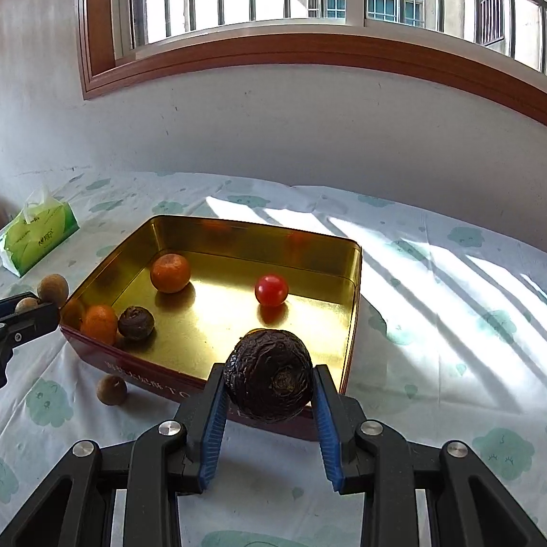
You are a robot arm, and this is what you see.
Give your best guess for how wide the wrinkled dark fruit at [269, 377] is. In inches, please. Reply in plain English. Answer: For the wrinkled dark fruit at [269, 377], the width is 1.3 inches.
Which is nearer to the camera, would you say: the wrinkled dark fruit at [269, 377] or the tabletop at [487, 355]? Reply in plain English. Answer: Looking at the wrinkled dark fruit at [269, 377] and the tabletop, the camera sits closer to the wrinkled dark fruit.
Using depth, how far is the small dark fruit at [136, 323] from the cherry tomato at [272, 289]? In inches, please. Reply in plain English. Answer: In the real scene, the small dark fruit at [136, 323] and the cherry tomato are separated by 4.9 inches, point to point.
